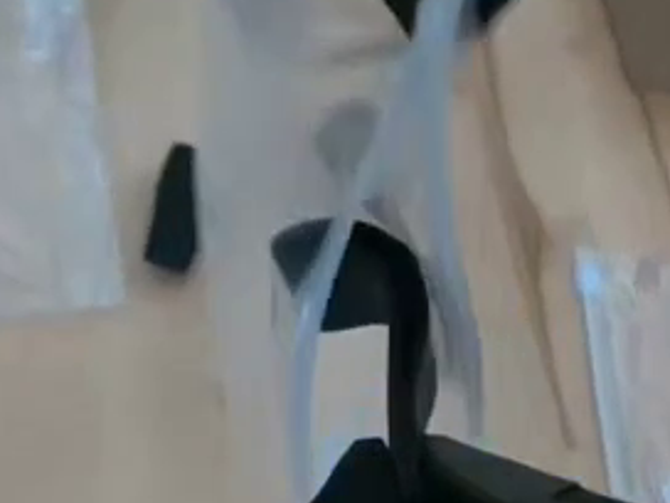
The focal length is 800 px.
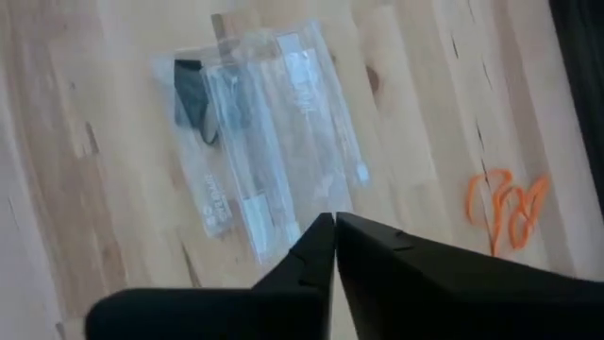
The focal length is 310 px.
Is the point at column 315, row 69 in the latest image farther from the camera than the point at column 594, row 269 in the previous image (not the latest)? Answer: no
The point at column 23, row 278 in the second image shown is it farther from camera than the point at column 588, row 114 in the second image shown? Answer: no
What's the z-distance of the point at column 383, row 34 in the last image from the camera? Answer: around 29.9cm
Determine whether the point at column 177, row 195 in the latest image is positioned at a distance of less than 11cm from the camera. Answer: no
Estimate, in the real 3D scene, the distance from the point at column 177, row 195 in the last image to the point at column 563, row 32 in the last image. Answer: around 43.0cm
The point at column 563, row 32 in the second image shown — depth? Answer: around 32.8cm
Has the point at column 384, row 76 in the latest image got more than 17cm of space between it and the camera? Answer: yes
